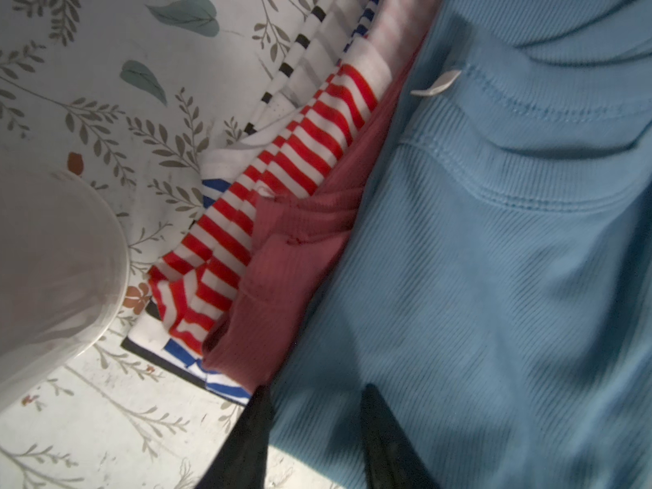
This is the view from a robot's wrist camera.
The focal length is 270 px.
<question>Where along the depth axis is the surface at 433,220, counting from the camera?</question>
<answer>Approx. 3.7 in</answer>
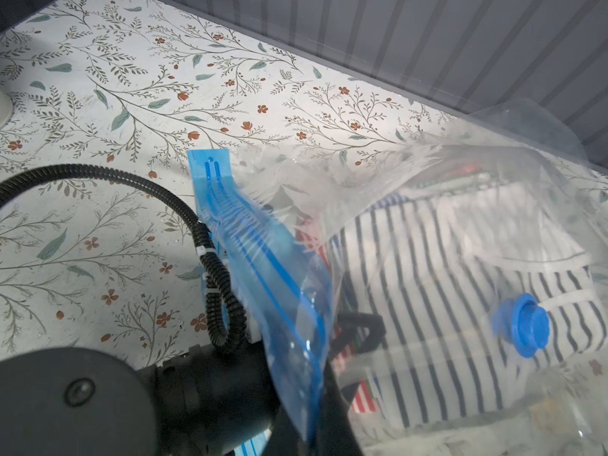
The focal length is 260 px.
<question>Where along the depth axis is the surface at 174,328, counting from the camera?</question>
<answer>Approx. 10.3 in</answer>
